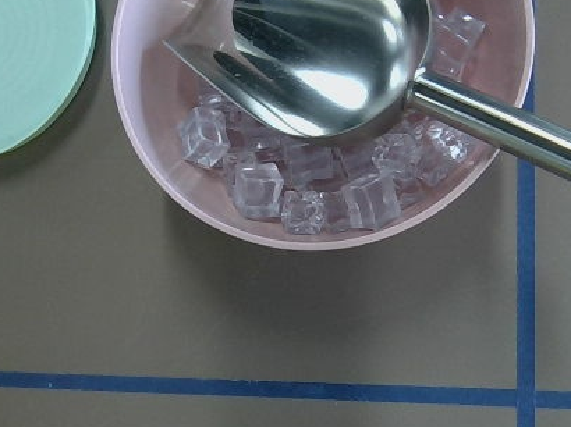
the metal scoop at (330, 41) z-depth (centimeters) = 32.3
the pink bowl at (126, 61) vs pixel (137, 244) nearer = pink bowl at (126, 61)
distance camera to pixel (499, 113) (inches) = 10.7
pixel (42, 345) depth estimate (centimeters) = 41.1
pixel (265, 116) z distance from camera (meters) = 0.312
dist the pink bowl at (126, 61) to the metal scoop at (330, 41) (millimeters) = 103
